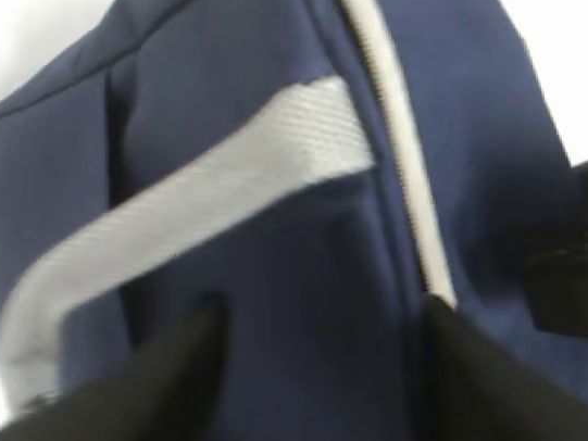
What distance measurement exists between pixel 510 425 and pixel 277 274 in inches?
2.04

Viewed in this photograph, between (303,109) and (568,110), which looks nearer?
(303,109)

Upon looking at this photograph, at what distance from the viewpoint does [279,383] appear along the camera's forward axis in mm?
114

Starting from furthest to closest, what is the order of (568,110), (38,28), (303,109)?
(568,110) → (38,28) → (303,109)

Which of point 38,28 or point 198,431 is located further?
point 38,28

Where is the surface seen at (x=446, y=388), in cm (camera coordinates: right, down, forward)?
(2.9, 3.2, 10.2)

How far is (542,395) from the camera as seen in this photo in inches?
3.12

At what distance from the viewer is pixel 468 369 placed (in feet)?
0.296

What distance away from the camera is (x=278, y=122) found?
0.095 metres

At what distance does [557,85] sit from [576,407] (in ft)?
1.714

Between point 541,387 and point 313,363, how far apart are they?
0.044 metres

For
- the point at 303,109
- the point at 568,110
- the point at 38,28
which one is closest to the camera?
the point at 303,109

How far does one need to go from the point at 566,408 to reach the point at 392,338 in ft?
0.102

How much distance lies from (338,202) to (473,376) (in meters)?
0.037

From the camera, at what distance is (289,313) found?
110 millimetres

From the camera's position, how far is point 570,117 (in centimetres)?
52.1

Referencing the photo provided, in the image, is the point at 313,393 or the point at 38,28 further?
the point at 38,28

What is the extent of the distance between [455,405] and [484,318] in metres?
0.065

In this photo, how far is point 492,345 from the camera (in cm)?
9.5

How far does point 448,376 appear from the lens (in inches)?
3.96

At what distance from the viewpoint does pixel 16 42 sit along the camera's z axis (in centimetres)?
28.5

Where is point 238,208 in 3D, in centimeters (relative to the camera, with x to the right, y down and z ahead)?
(-1.1, -0.2, 10.5)

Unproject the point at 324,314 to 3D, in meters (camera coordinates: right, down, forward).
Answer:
(0.006, 0.019, 0.106)
